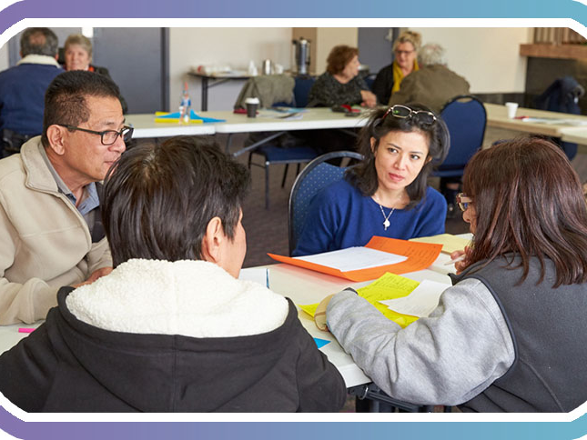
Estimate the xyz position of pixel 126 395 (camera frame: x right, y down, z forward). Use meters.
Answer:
(-0.23, 0.25, 1.01)

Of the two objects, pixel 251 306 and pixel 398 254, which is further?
pixel 398 254

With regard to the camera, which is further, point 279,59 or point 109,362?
point 279,59

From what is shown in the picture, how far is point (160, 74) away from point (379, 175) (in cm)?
702

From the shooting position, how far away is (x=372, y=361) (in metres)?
1.33

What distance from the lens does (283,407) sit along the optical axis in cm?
106

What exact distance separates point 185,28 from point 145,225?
8043 millimetres

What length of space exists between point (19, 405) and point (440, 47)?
15.9ft

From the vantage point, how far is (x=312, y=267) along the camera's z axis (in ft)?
6.41

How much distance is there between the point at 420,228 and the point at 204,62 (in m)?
6.88

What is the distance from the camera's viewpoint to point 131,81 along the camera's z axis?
29.0 ft

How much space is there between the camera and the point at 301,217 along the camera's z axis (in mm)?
2582

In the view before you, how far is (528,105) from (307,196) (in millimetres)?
7480

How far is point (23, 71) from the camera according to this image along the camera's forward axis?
162 inches

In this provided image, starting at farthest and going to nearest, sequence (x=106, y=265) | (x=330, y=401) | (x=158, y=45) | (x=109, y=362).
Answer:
(x=158, y=45)
(x=106, y=265)
(x=330, y=401)
(x=109, y=362)

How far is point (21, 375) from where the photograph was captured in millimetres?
1094

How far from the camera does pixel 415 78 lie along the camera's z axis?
5.08 meters

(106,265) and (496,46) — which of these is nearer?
(106,265)

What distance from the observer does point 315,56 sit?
29.3 ft

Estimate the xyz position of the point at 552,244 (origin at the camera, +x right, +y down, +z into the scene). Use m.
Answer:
(0.47, 0.04, 1.30)

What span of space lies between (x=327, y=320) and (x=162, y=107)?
7.91m

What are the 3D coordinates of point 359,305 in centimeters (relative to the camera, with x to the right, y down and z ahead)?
(14, 18, 150)

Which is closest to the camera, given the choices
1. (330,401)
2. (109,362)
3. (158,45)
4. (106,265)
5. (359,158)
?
(109,362)
